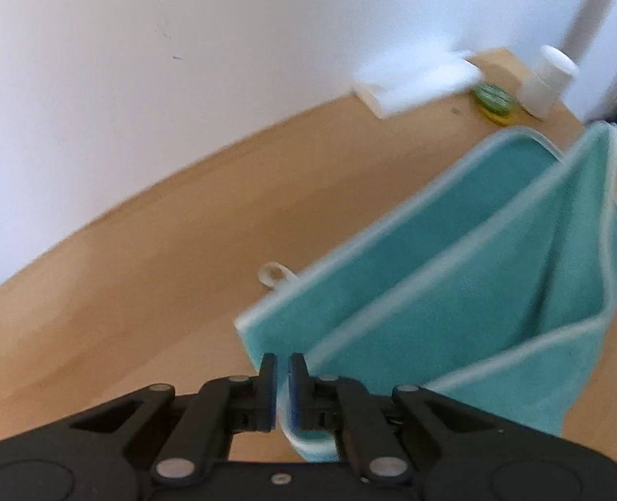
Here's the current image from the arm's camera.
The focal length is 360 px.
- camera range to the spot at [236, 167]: 28.1 centimetres
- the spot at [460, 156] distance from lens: 29.0 centimetres
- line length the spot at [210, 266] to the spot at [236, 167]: 8.4 centimetres
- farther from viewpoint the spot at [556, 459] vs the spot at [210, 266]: the spot at [210, 266]
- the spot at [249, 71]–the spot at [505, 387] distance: 26.1 centimetres
